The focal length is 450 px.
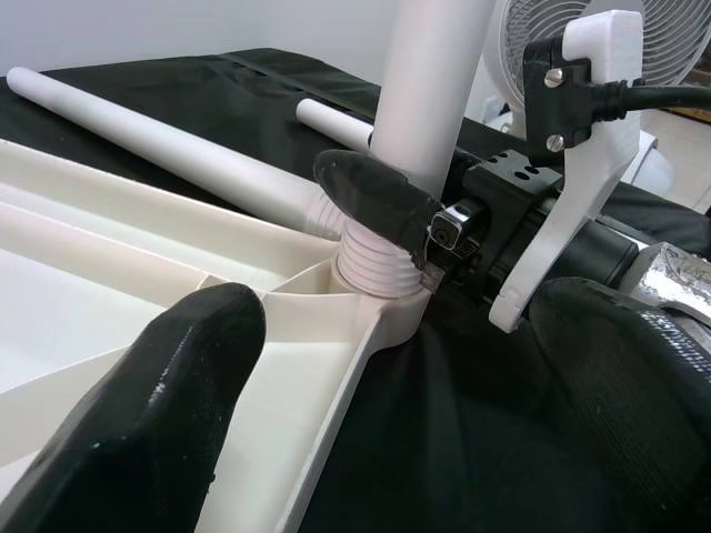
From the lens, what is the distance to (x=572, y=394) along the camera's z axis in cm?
8.5

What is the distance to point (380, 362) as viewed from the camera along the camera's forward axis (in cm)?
22.9

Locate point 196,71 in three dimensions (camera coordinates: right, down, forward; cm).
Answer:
(-20.8, -24.1, 56.7)

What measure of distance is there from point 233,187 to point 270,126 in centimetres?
19.7

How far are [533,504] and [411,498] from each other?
0.051 m

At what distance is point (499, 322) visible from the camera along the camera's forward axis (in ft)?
0.569

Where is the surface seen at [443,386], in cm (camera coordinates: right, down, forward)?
(4.0, 6.0, 22.2)

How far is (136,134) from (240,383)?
0.270 metres

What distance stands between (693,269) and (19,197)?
0.326 m

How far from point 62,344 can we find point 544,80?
215 mm

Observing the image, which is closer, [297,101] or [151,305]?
[151,305]

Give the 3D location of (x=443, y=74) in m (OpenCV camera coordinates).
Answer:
(0.028, -0.065, 0.155)

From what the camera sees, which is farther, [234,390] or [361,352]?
[361,352]

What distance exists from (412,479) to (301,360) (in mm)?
68

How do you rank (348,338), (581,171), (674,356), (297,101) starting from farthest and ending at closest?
(297,101) → (348,338) → (581,171) → (674,356)

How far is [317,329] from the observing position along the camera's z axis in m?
0.207

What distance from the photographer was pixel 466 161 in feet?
0.606

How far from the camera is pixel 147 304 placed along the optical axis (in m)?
0.216

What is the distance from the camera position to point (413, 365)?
9.05 inches

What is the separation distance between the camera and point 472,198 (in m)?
0.170

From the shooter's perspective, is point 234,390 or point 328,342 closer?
point 234,390

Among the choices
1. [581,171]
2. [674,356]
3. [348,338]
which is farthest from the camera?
[348,338]

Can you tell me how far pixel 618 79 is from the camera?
127mm
